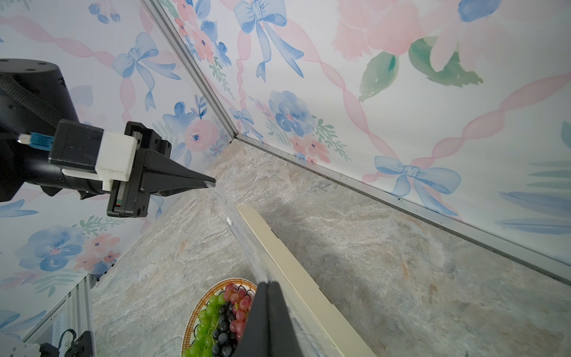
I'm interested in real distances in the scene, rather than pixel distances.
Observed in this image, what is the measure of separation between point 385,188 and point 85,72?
2.789 ft

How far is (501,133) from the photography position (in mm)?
261

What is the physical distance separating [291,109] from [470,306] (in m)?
0.495

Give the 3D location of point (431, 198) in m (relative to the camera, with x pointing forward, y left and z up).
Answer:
(0.408, -0.325, -0.038)

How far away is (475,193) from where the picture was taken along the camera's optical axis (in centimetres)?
34.1

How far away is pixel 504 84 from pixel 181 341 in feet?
2.240

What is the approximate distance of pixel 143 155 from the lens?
0.716 feet

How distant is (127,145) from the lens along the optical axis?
157 millimetres

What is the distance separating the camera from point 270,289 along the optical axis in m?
0.086

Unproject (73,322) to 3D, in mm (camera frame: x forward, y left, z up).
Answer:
(608, 607, -409)

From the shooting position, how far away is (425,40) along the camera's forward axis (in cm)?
24.9

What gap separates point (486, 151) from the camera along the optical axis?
28.7 cm

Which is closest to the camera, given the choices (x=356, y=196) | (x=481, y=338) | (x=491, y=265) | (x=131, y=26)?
(x=481, y=338)

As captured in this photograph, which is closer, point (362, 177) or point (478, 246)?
point (478, 246)

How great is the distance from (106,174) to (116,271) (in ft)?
2.331

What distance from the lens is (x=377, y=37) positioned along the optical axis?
28.1 cm

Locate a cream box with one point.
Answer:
(284, 263)
